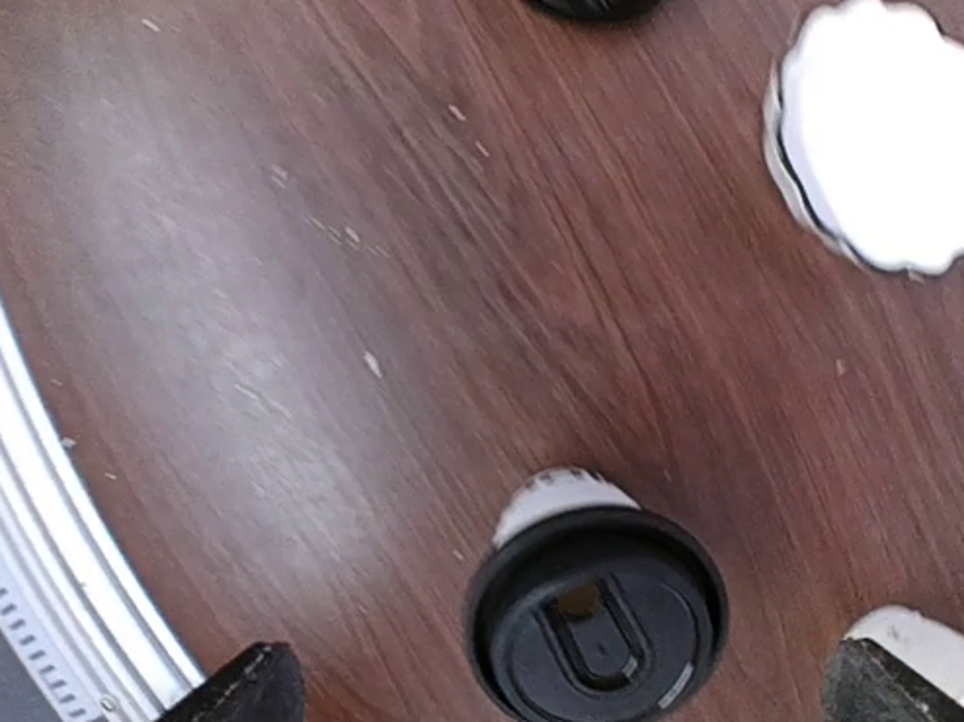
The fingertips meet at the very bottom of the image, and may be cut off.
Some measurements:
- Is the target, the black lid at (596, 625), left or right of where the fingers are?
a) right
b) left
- a)
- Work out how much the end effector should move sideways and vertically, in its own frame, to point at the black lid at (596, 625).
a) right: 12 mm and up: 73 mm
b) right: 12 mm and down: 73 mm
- b)
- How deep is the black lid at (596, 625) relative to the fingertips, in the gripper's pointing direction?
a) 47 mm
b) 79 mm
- b)
